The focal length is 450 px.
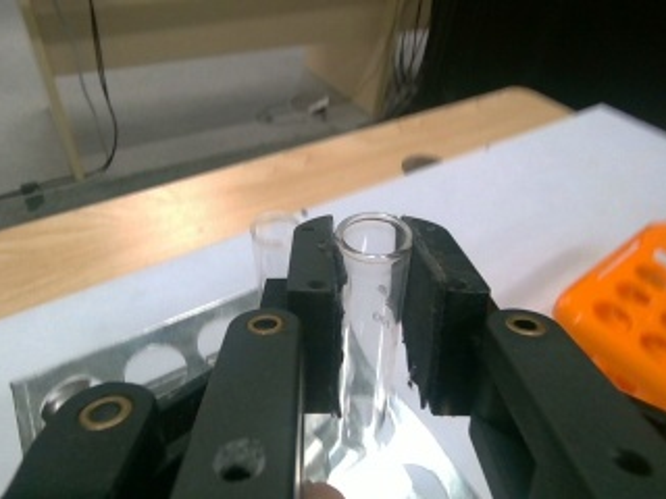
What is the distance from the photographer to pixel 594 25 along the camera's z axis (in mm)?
1069

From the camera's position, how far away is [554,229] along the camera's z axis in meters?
0.336

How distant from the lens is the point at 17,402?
0.127 meters

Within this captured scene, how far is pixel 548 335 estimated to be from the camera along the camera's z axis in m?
0.072

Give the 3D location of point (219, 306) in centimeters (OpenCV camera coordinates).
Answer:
(-6.4, 3.2, 25.1)

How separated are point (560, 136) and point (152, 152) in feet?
4.756

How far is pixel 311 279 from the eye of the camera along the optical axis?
0.271 feet

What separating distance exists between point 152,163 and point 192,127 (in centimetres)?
27.4

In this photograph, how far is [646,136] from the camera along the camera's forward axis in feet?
1.514

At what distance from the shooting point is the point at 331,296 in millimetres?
80

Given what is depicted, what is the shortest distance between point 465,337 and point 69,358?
212mm

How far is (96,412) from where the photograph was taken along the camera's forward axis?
60 millimetres

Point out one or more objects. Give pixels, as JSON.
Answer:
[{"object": "clear glass test tube", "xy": [373, 281]}]

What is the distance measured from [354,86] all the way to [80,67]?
3.413 ft

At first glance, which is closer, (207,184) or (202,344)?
(202,344)

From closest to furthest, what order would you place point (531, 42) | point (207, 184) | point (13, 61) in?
1. point (207, 184)
2. point (531, 42)
3. point (13, 61)

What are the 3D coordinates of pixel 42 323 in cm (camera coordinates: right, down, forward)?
(-15.4, 3.9, 23.3)

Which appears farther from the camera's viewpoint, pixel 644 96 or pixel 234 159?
pixel 234 159
